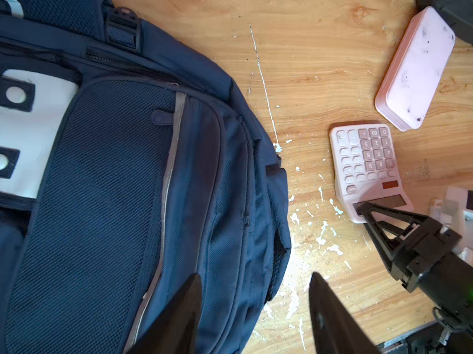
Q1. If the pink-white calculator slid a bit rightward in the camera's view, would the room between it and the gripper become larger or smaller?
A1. Larger

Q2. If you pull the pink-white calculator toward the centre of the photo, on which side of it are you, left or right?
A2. Left

